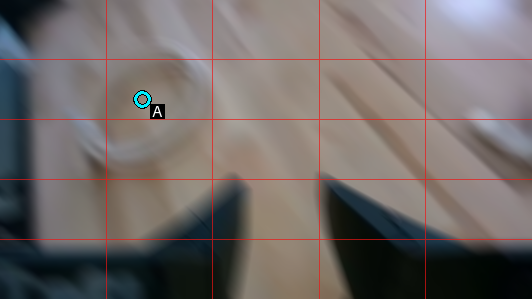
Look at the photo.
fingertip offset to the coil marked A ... left by 14.9 cm, up by 0.2 cm and forward by 20.6 cm
